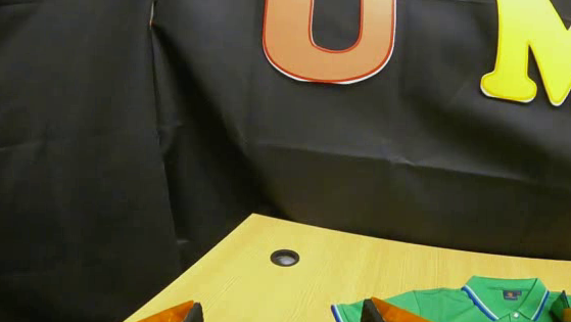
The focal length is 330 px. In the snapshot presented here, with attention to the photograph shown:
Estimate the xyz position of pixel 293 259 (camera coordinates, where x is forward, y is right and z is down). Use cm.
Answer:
(56.7, 1.5, 20.1)

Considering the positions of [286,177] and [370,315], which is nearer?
[370,315]

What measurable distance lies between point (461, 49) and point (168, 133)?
65.3 cm

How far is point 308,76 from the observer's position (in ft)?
2.11

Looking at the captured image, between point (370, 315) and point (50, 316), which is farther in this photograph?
point (50, 316)

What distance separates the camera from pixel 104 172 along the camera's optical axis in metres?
0.62

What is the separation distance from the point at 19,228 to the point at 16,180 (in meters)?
0.11

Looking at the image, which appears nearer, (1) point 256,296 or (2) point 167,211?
(1) point 256,296

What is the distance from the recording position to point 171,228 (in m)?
0.76

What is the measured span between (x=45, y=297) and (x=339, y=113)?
796 millimetres

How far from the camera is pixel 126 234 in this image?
676 mm

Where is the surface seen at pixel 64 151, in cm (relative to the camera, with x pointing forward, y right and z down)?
(54.6, -43.9, -2.7)

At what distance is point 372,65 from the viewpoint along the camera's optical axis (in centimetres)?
59.6

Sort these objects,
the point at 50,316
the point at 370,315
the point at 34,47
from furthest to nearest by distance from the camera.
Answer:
the point at 50,316
the point at 34,47
the point at 370,315

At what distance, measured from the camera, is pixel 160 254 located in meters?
0.75

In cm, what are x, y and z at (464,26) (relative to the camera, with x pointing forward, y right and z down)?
(50.4, 33.5, -29.4)

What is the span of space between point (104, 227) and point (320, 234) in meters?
0.48

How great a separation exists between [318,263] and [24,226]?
1.943 feet

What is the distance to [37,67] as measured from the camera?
46.7 centimetres

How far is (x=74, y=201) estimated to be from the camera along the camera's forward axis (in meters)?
0.57

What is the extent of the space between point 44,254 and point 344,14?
838mm

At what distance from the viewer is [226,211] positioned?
2.607ft

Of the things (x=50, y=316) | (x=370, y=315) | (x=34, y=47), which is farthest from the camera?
(x=50, y=316)
